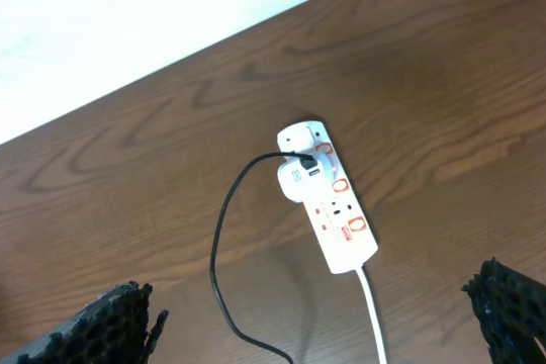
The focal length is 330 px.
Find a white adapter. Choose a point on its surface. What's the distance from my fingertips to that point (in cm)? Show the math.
Where the fingertips would meet: at (297, 300), depth ≈ 9.5 cm
White adapter: at (315, 183), depth ≈ 40.2 cm
Forward = object depth - fingertip depth = 40.2 - 9.5 = 30.7 cm
Right of the fingertips ≈ 2.2 cm
Down from the fingertips ≈ -3.1 cm
Total distance = √(forward² + right² + down²) = √(30.7² + 2.2² + (-3.1)²) = 30.9 cm
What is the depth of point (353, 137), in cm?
46.5
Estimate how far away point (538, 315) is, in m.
0.07
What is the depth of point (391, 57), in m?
0.48
